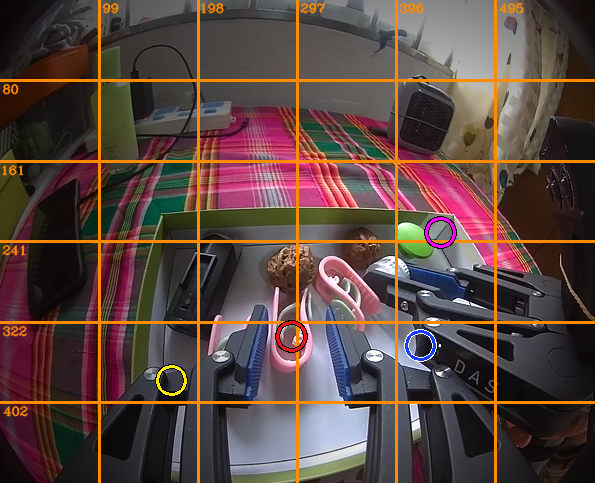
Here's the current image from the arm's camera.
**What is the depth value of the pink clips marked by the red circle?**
about 11.7 cm

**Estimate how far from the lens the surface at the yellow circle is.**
about 6.4 cm

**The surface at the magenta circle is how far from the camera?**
about 19.7 cm

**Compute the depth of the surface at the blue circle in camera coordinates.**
about 7.8 cm

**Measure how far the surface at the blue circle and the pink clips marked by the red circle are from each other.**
about 6.7 cm

